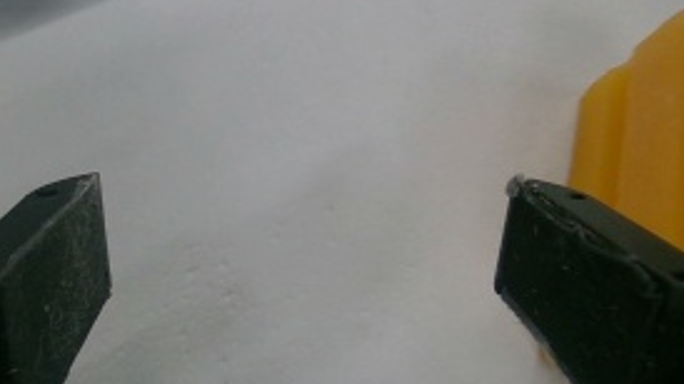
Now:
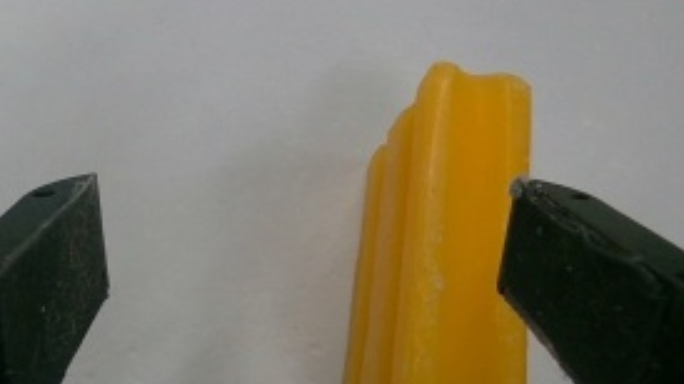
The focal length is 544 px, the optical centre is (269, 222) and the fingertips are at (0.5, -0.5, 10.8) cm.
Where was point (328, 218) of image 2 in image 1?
[537, 135]
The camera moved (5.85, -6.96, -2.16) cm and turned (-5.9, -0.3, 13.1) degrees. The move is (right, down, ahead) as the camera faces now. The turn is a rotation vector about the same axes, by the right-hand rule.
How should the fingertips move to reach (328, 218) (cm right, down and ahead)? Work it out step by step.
In image 1: (537, 135)
Lens distortion: small
Without the rotation = (537, 135) rotated by (5.9, 0.3, -13.1) degrees = (514, 15)
Shift in y = 15 − 218 = -203 px
Pixels from centre = 15 − 222 = -207 px
Depth = (focal length × move down − pixels from centre × move ahead) ÷ shift = (544 × (-6.96) − (-207) × (-2.16)) ÷ (-203) = (-3786.24 − 447.12) ÷ (-203) = -4233.36 ÷ (-203) = 20.9 cm
Right of the camera = (x − centre x) × depth ÷ focal length = (328 − 269) × 20.9 ÷ 544 = 2.3 cm
Down from the camera = (y − centre y) × depth ÷ focal length = (218 − 222) × 20.9 ÷ 544 = -0.2 cm
Offset = (right, down, depth) − fingertips = (2.3, -0.2, 20.9) − (0.5, -0.5, 10.8) = (1.8, 0.3, 10.1) cm
Would closing now pinch that exact spot? no
